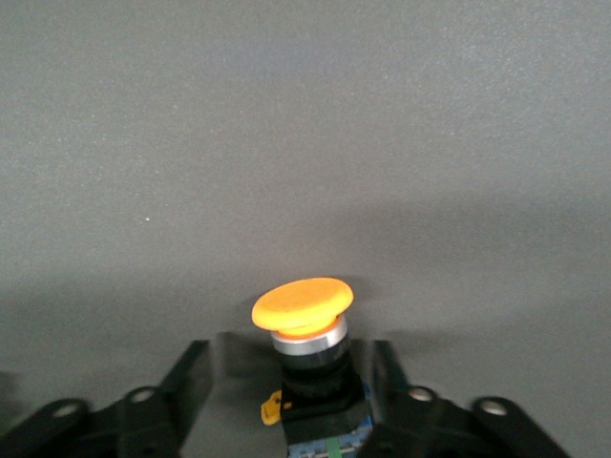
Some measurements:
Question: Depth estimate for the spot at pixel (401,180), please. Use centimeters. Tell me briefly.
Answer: Maybe 15.6 centimetres.

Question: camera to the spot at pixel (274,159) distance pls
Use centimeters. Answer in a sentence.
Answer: The spot at pixel (274,159) sits about 15.3 centimetres away.

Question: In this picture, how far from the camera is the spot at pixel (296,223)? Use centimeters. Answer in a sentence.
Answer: It's about 15.7 centimetres away.

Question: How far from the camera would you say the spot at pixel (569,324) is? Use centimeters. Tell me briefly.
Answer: About 16.4 centimetres from the camera.

